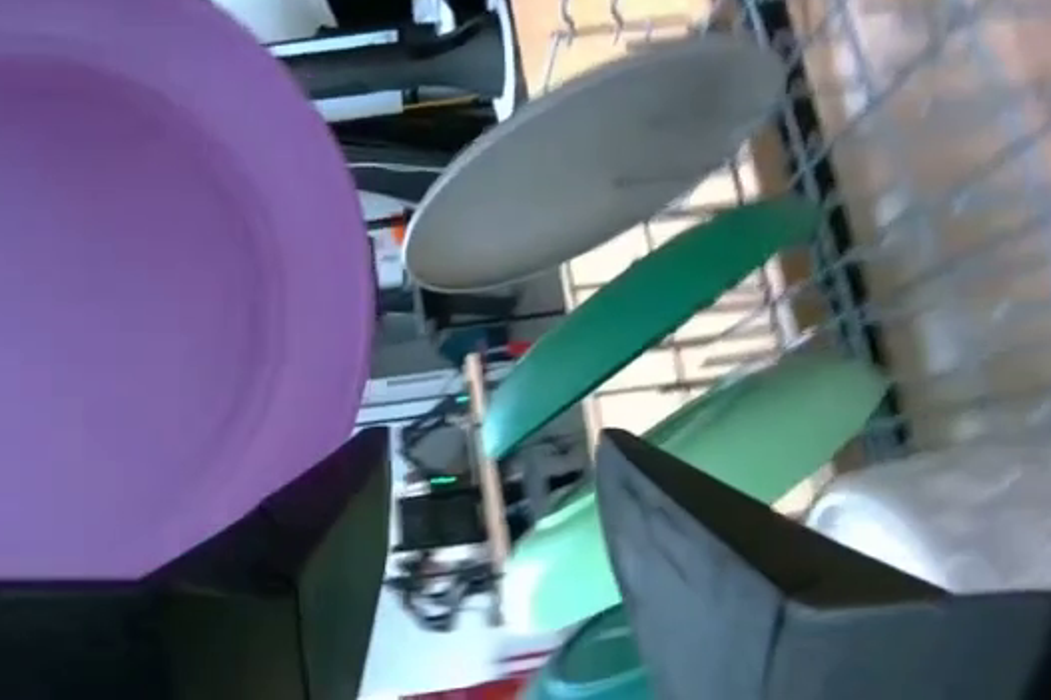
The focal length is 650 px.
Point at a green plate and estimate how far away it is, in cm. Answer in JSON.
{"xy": [681, 278], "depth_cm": 30.0}
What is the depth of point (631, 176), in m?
0.44
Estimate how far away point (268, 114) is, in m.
0.18
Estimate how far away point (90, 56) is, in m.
0.18
